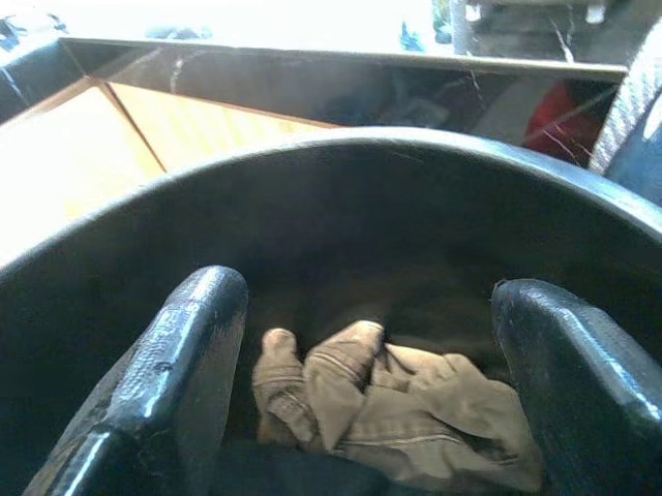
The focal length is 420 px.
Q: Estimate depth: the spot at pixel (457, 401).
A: Roughly 0.218 m
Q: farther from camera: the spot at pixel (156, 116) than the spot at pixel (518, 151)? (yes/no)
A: Yes
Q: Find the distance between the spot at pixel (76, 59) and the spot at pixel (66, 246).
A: Roughly 0.963 m
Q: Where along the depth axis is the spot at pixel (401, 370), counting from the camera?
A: Roughly 0.264 m
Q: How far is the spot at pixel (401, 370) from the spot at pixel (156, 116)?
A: Roughly 0.851 m
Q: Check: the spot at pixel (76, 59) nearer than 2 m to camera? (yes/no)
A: Yes
